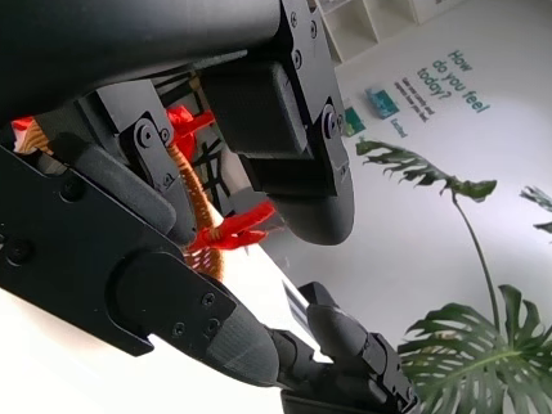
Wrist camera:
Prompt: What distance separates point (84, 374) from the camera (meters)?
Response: ~0.34 meters

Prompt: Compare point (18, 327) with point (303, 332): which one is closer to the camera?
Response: Point (18, 327)

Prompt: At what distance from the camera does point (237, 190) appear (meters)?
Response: ~3.07 meters

